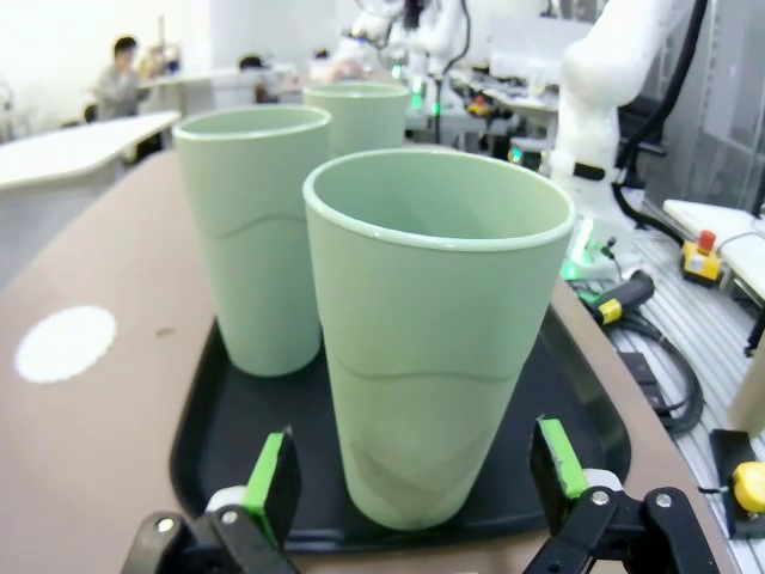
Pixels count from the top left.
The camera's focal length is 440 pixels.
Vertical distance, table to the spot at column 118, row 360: 0.0 inches
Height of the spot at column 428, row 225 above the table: 5.1 inches
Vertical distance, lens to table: 8.1 inches
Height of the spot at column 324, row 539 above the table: 0.0 inches
